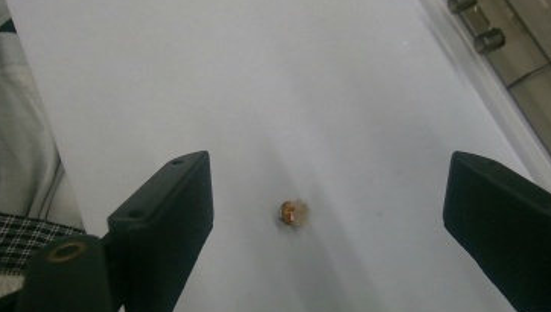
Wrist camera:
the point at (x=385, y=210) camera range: 15.4 cm
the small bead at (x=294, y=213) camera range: 15.4 cm
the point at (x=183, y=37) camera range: 17.7 cm
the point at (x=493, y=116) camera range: 16.1 cm
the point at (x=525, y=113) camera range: 15.7 cm
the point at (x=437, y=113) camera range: 16.3 cm
